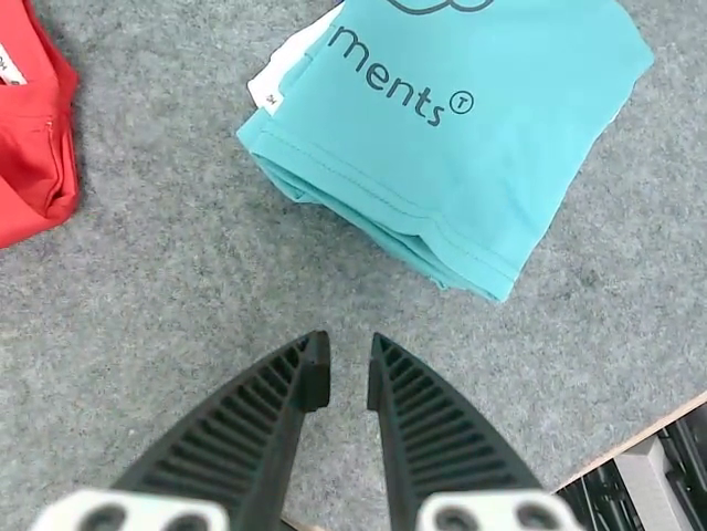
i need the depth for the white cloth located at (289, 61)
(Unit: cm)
about 24.3 cm
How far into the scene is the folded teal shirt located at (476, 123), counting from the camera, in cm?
about 23.8 cm
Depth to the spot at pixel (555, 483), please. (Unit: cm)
about 29.7 cm
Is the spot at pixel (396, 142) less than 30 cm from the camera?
yep
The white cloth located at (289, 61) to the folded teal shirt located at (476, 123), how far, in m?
about 0.095 m
